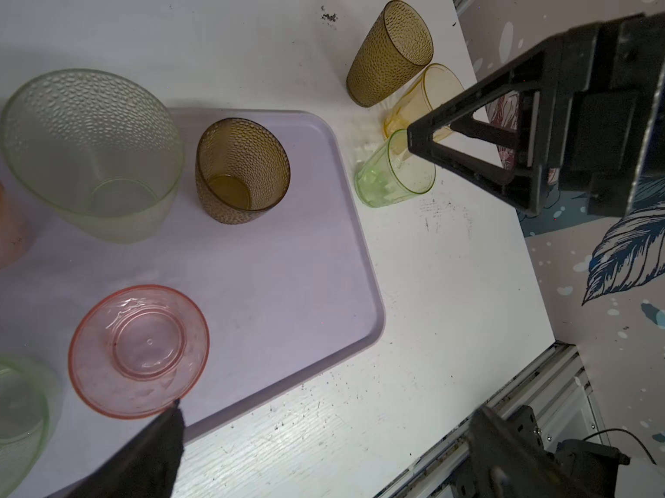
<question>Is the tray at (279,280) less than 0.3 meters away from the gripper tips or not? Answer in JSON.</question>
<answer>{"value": true}</answer>
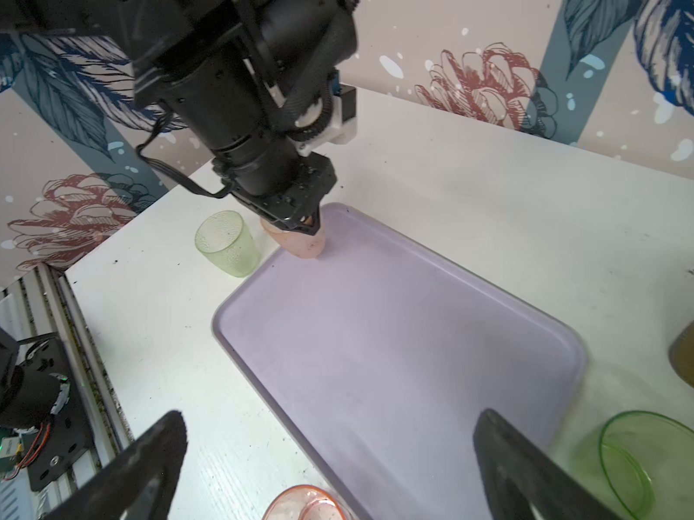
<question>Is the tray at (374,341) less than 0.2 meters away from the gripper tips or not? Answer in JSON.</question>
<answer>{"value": false}</answer>
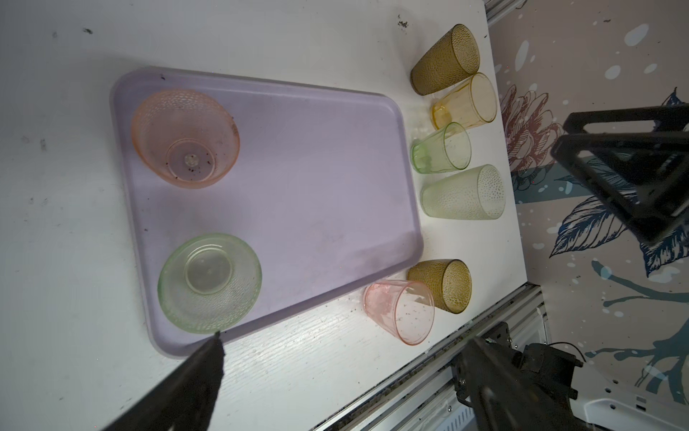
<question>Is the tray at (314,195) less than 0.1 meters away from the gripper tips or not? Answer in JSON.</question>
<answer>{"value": false}</answer>
